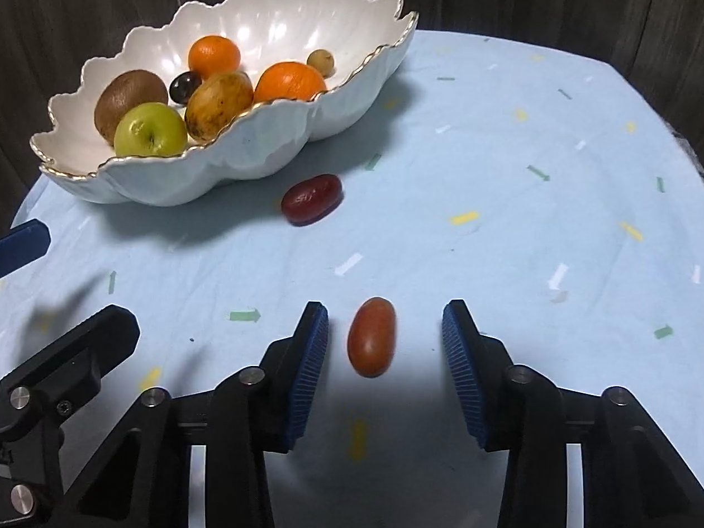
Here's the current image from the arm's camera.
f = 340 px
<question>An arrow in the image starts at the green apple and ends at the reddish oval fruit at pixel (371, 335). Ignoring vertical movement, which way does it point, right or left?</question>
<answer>Right</answer>
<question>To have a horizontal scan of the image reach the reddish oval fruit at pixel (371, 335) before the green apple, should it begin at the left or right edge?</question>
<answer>Right</answer>
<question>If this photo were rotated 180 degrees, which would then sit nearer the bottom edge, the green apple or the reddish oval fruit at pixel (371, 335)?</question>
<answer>The green apple</answer>
